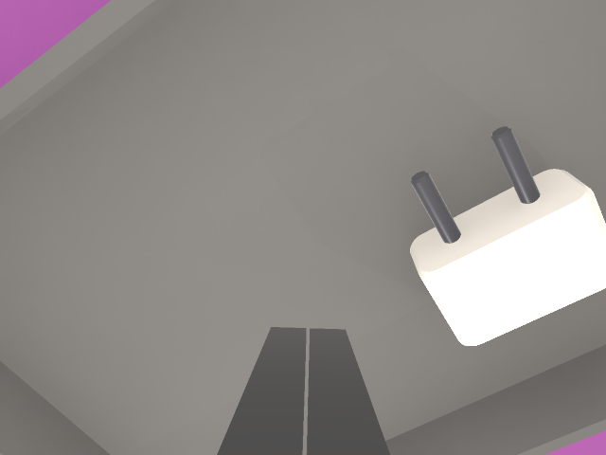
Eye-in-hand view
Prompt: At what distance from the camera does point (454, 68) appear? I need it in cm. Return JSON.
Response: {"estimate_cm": 11.0}

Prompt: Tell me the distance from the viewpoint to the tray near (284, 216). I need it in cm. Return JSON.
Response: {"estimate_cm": 12.5}

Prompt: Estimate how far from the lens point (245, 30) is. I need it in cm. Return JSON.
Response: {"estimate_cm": 10.6}

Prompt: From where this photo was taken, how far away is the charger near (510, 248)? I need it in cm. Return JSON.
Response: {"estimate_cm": 10.7}

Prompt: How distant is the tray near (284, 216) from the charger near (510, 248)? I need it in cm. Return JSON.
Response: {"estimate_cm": 5.3}

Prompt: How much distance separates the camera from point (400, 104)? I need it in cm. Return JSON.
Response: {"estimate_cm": 11.3}

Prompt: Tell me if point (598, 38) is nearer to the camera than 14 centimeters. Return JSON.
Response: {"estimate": true}

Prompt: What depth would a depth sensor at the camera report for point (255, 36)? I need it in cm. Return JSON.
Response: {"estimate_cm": 10.7}

